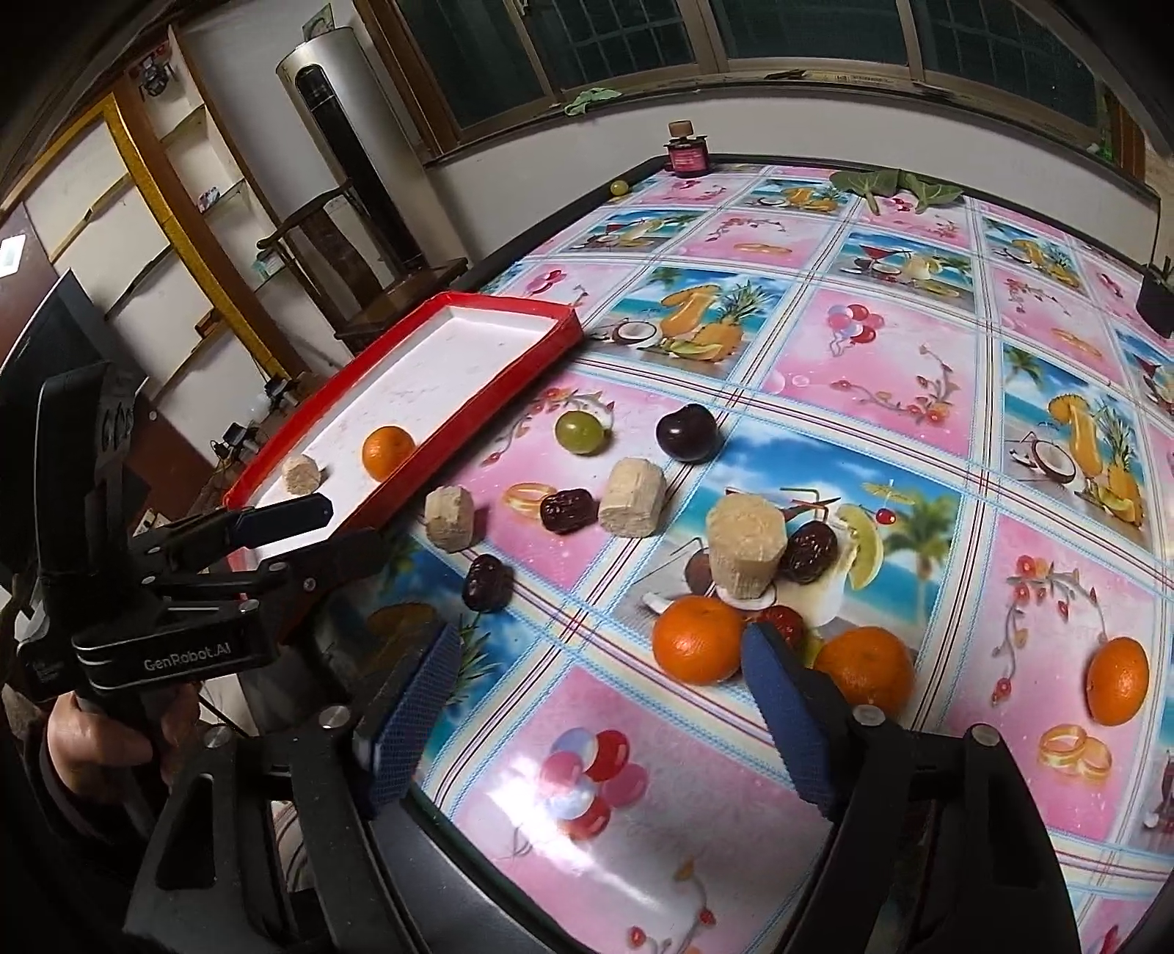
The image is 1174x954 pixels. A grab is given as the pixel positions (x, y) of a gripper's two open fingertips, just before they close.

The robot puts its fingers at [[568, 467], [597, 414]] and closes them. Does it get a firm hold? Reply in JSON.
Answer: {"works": true}

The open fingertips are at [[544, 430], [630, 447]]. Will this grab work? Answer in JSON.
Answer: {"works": true}

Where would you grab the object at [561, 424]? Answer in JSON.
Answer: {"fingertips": [[546, 455], [619, 423]]}

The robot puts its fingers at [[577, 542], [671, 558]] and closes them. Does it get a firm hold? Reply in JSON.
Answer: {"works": false, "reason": "slips"}

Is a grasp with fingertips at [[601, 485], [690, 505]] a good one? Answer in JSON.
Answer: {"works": true}

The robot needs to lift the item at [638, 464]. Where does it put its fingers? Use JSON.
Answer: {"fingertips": [[594, 500], [686, 514]]}

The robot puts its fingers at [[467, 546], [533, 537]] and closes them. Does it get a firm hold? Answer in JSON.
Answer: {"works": false, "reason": "misses"}

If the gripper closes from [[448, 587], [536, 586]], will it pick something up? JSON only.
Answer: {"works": true}

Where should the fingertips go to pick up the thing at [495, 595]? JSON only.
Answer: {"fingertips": [[456, 589], [524, 587]]}

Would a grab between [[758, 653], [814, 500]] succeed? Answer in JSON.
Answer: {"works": false, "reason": "blocked"}

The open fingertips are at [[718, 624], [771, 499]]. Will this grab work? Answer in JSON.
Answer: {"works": true}

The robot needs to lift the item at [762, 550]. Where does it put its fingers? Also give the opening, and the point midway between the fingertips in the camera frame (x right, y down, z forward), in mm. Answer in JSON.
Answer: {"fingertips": [[685, 559], [809, 556]], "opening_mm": 52, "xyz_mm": [60, 21, 175]}

